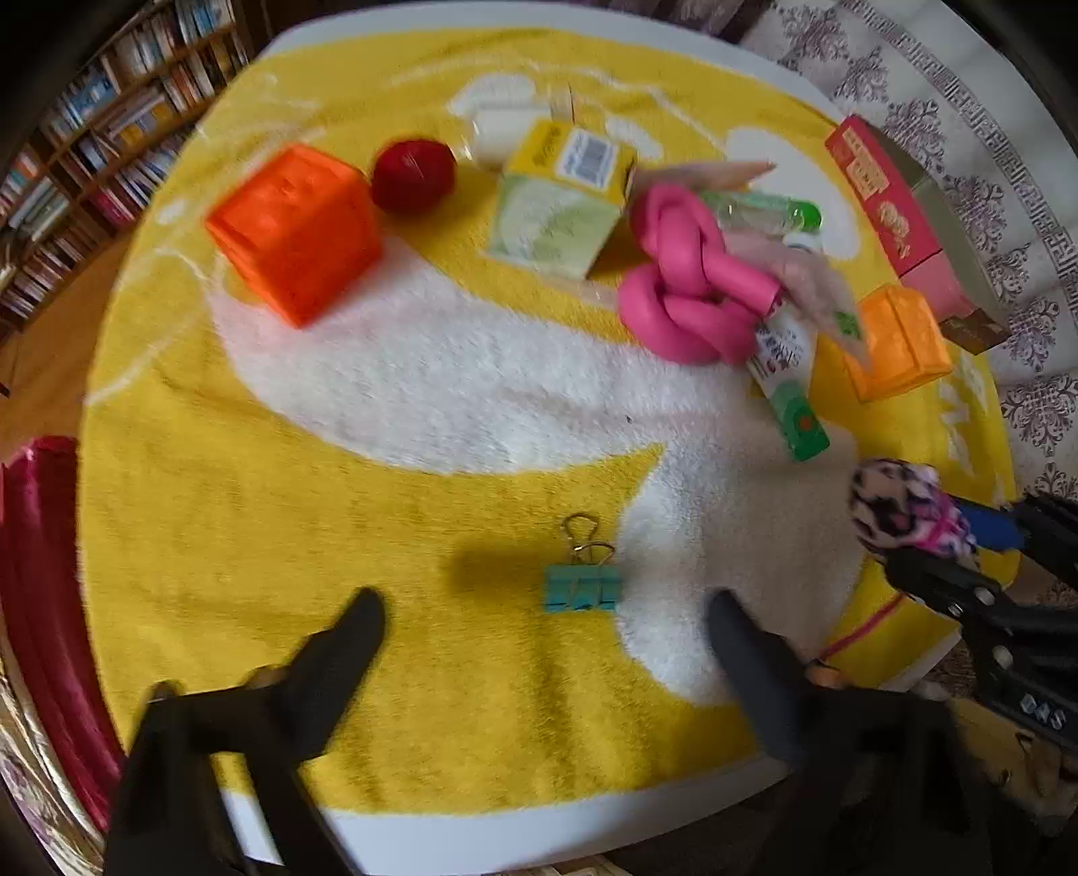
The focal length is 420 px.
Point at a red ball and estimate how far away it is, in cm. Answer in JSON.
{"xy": [413, 174], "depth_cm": 13.8}
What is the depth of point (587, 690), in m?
0.141
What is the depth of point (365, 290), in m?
0.151
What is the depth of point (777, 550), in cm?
15.5
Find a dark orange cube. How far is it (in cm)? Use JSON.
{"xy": [267, 229], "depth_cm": 10.2}
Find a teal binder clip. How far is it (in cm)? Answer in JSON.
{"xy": [578, 585], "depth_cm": 14.1}
